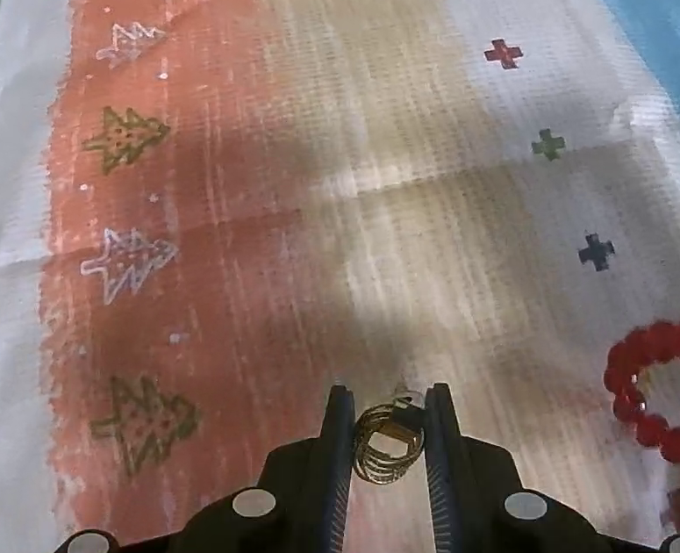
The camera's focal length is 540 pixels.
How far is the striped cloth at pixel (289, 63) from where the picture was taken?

249 mm.

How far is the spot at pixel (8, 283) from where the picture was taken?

209 mm.

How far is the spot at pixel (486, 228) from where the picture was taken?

213 mm.

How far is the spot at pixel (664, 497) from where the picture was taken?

169 mm.

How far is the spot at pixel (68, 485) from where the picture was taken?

176 mm.

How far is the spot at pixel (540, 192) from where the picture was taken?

218 mm.

